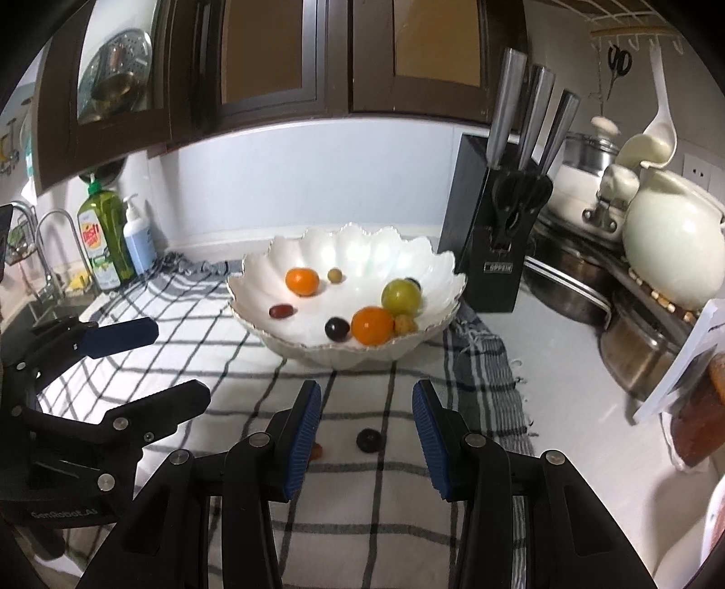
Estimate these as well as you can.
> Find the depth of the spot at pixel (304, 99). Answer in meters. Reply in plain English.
The depth of the spot at pixel (304, 99) is 0.455 meters.
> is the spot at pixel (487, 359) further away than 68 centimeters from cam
no
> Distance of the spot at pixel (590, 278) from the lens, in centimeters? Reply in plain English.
Looking through the camera, the spot at pixel (590, 278) is about 30.2 centimeters away.
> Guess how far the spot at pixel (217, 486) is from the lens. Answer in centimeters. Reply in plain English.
The range from the camera to the spot at pixel (217, 486) is 6.2 centimeters.
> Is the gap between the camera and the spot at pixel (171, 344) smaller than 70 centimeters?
yes
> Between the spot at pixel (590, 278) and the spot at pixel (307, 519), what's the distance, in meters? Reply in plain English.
The 3D distance between the spot at pixel (590, 278) and the spot at pixel (307, 519) comes to 0.437 meters.
